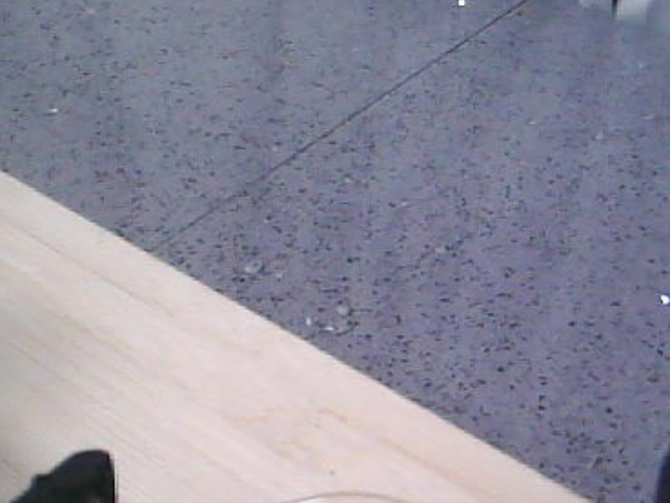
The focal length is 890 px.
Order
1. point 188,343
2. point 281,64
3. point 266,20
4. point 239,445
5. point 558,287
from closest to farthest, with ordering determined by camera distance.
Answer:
point 239,445
point 188,343
point 558,287
point 281,64
point 266,20

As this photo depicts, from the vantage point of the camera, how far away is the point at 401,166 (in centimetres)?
36.4

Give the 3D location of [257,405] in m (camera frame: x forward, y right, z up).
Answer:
(0.238, -0.020, -0.041)

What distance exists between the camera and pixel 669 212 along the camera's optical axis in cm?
35.0

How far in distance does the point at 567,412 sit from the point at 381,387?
0.062 meters

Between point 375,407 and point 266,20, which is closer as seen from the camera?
point 375,407

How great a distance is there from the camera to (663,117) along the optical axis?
408 millimetres

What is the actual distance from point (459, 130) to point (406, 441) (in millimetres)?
192

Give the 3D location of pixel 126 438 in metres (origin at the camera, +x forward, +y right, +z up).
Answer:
(0.228, -0.052, -0.047)

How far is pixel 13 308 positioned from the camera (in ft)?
0.862

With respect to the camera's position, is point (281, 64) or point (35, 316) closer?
point (35, 316)

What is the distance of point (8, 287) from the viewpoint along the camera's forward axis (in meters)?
0.270

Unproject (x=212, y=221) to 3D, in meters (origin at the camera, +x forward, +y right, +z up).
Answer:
(0.328, -0.044, 0.011)

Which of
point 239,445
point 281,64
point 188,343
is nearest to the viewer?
point 239,445

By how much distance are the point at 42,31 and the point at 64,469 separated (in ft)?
1.196

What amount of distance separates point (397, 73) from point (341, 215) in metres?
0.117

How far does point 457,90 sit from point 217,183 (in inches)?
5.23

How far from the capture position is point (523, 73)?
43.3cm

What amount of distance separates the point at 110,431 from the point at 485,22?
32.6cm

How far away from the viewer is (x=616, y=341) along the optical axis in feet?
0.953

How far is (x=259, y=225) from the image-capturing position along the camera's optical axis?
329 mm

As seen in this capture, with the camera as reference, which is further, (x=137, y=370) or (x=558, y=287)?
(x=558, y=287)

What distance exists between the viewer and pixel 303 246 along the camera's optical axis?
1.050 feet
